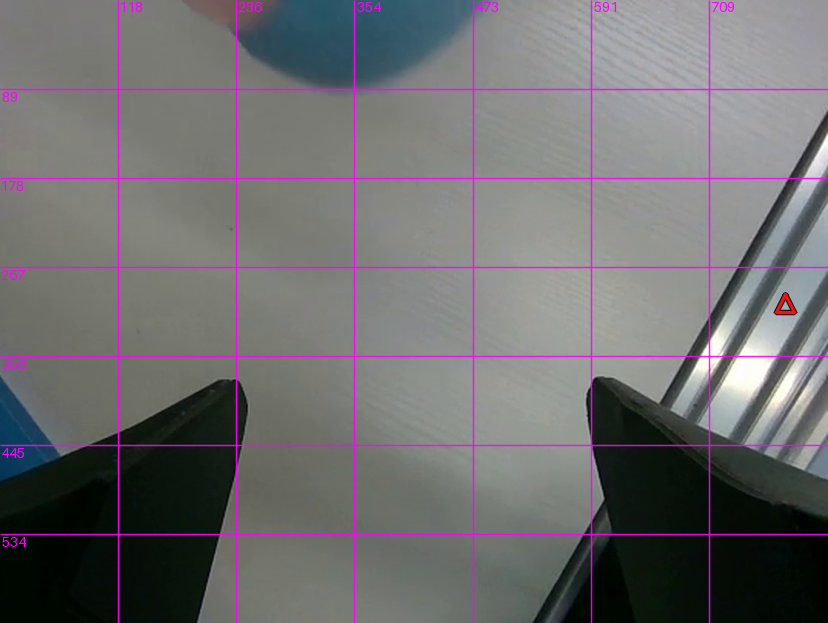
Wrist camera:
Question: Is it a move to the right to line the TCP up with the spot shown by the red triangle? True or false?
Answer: True

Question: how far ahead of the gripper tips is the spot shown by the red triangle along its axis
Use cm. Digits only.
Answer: 15

